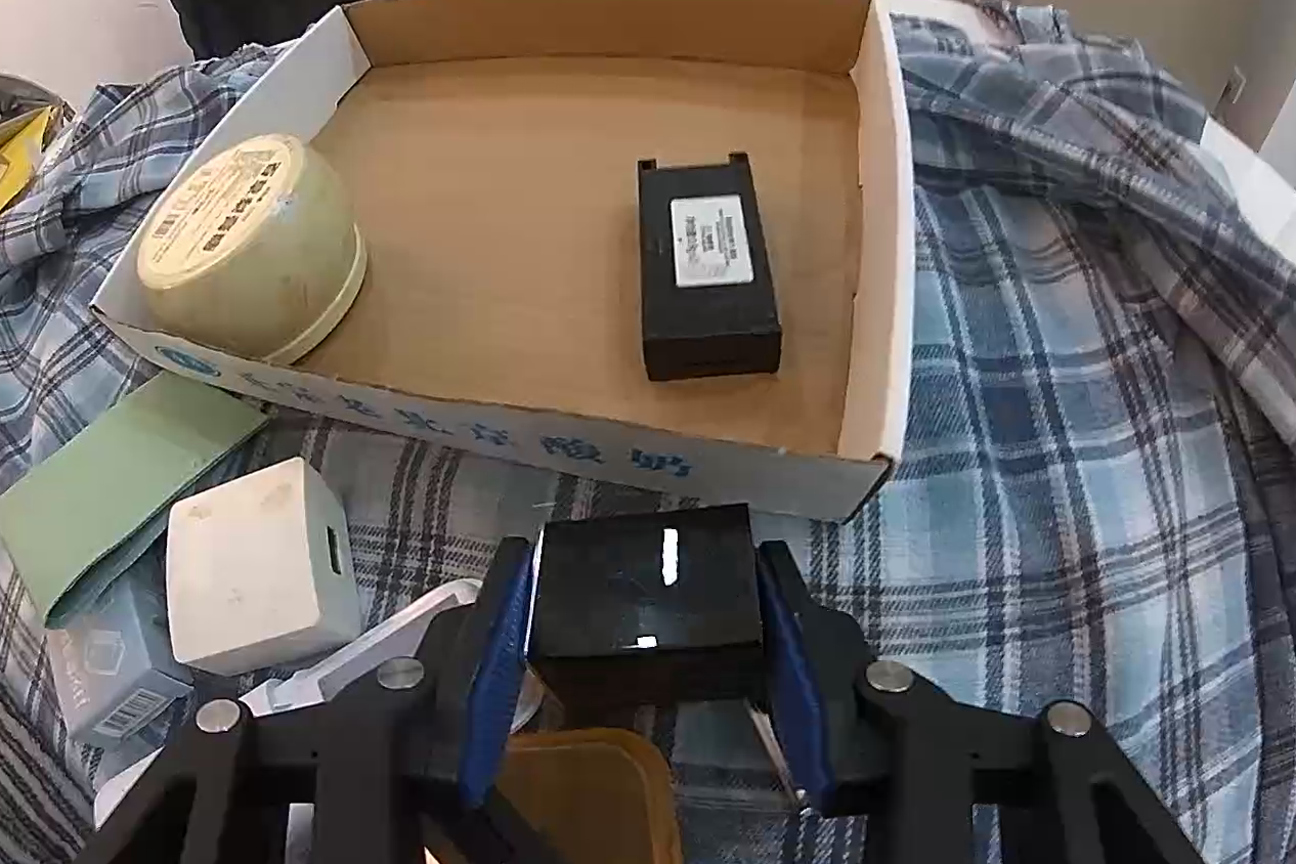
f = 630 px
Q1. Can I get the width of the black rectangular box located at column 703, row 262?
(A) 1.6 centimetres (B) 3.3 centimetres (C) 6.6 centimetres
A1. (B) 3.3 centimetres

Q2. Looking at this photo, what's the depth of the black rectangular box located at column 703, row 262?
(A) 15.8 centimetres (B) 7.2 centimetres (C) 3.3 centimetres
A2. (A) 15.8 centimetres

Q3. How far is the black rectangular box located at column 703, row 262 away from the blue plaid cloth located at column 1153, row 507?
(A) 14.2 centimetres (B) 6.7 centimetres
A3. (A) 14.2 centimetres

